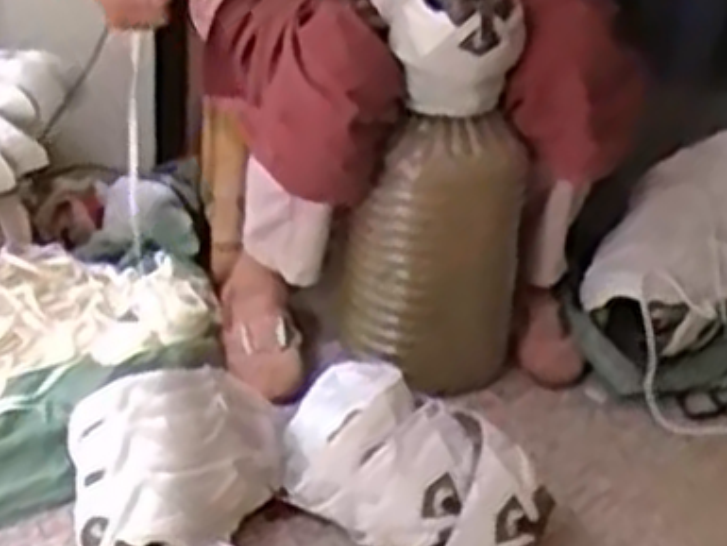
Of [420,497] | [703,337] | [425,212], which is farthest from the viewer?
[703,337]

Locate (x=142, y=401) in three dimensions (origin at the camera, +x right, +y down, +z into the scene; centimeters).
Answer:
(-21.0, 12.2, 134.6)

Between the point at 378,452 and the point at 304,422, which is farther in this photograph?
the point at 304,422

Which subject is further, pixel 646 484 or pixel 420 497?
pixel 646 484

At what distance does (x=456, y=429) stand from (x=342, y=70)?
363mm

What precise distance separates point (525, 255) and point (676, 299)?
0.181 meters

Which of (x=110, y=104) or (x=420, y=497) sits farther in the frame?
(x=110, y=104)

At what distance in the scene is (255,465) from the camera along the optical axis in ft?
4.450

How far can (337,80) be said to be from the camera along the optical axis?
1.377m

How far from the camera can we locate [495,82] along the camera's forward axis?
1437 mm

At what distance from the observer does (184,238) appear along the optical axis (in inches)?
69.72

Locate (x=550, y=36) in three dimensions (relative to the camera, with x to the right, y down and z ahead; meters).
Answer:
(0.190, -0.241, 1.462)

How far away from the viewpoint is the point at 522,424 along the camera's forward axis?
1589mm

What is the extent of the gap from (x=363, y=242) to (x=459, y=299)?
0.458ft

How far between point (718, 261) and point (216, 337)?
0.587 meters

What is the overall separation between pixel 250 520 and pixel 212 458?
14.7 centimetres

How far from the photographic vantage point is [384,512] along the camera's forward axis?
4.352 ft

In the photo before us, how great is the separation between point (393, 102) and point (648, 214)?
1.321ft

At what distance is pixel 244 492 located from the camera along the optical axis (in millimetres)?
1307

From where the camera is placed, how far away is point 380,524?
1329mm

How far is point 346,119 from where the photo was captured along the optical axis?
1.390 meters

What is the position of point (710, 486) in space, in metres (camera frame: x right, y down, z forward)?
(0.357, 0.220, 1.508)

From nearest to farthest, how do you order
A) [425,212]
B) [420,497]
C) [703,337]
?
[420,497]
[425,212]
[703,337]
